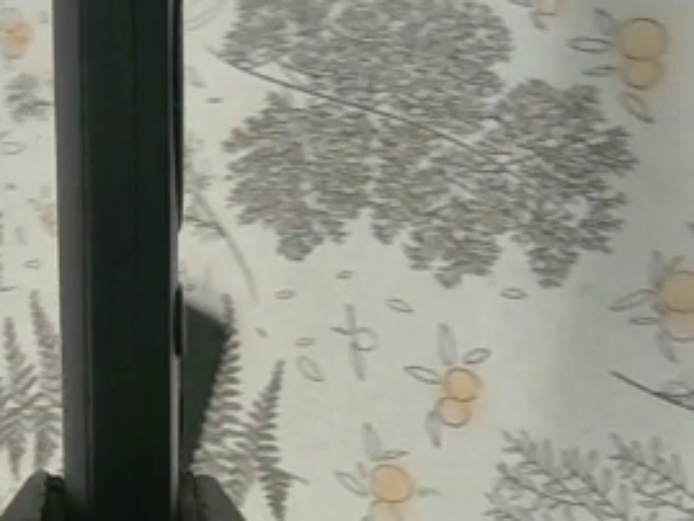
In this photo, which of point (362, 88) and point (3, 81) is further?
point (3, 81)

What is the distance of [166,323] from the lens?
11.1cm

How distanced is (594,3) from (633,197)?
1.87 inches

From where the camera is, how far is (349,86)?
1.066 ft

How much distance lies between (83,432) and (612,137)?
203 millimetres

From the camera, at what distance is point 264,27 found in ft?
1.111

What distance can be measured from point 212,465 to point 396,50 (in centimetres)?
13.9

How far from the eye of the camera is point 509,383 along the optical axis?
0.303 m

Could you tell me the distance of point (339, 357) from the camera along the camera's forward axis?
1.080 ft

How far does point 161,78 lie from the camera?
110 mm

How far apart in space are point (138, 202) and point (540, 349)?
20.3 centimetres

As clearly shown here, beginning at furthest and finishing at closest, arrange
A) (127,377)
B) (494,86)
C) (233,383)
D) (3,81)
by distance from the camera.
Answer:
1. (3,81)
2. (233,383)
3. (494,86)
4. (127,377)

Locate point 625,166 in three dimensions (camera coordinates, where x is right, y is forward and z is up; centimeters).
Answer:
(6.4, 28.6, 2.2)

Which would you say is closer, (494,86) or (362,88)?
(494,86)

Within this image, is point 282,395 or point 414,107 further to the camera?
point 282,395

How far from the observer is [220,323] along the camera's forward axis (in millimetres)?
350

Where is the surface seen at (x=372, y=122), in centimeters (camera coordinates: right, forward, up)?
(0.6, 32.1, 3.8)

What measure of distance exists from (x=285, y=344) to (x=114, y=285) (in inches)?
9.07

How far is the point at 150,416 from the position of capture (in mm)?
111

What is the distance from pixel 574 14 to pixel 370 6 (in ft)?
0.188

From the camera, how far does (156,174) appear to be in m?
0.110

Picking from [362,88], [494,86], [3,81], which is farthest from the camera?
[3,81]

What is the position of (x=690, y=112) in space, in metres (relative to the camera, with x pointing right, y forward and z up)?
(0.076, 0.279, 0.033)
